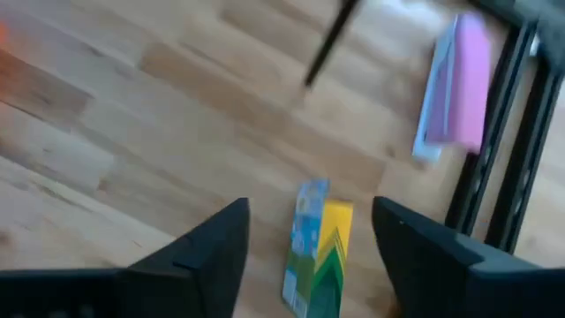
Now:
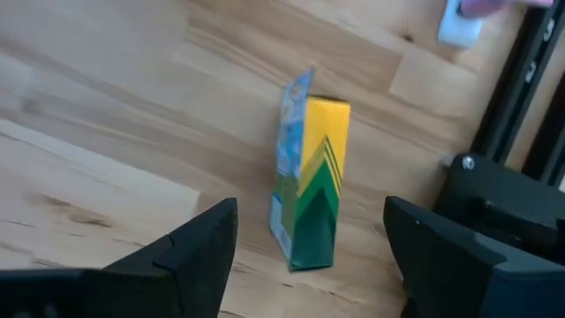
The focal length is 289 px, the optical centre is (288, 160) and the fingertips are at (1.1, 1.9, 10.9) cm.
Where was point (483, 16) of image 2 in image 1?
[442, 145]
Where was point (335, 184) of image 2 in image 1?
[341, 264]
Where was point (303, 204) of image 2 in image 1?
[318, 278]
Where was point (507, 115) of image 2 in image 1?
[463, 215]
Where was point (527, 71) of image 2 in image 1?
[474, 185]
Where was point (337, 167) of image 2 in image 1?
[343, 250]
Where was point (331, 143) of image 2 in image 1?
[339, 232]
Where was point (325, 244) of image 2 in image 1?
[332, 313]
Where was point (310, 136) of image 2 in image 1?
[325, 228]
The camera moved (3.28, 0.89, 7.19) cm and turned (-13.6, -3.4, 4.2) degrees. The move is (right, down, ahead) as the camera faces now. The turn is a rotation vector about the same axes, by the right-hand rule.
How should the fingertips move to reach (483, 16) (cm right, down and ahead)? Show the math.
Same point in image 1: (442, 145)
Lens distortion: small
Without the rotation = (442, 145) rotated by (13.6, 3.4, -4.2) degrees = (469, 59)
Disparity in y = 59 − 16 = 43 px
Pixels from centre = 59 − 160 = -101 px
Depth = (focal length × move down − pixels from centre × move ahead) ÷ disparity = (289 × 0.89 − (-101) × 7.19) ÷ 43 = (257.21 − (-726.19)) ÷ 43 = 983.4 ÷ 43 = 22.9 cm
Right of the camera ≈ 15.7 cm
Down from the camera ≈ -11.6 cm
From the fingertips = (right, down, depth) − fingertips = (15.7, -11.6, 22.9) − (1.1, 1.9, 10.9) = (14.6, -13.5, 12.0) cm
Is that point where the fingertips would close? no
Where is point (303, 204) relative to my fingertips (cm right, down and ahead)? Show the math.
Same point in image 1: (318, 278)
Lens distortion: small
Without the rotation = (318, 278) rotated by (13.6, 3.4, -4.2) degrees = (339, 202)
Disparity in x = 339 − 303 = 36 px
Pixels from centre = 339 − 288 = 51 px
Depth = (focal length × move right − pixels from centre × move ahead) ÷ disparity = (289 × 3.28 − 51 × 7.19) ÷ 36 = (947.92 − 366.69) ÷ 36 = 581.23 ÷ 36 = 16.1 cm
Right of the camera = (x − centre x) × depth ÷ focal length = (303 − 288) × 16.1 ÷ 289 = 0.8 cm
Down from the camera = (y − centre y) × depth ÷ focal length = (204 − 160) × 16.1 ÷ 289 = 2.5 cm
From the fingertips = (right, down, depth) − fingertips = (0.8, 2.5, 16.1) − (1.1, 1.9, 10.9) = (-0.3, 0.6, 5.2) cm
Is that point where the fingertips would close? no
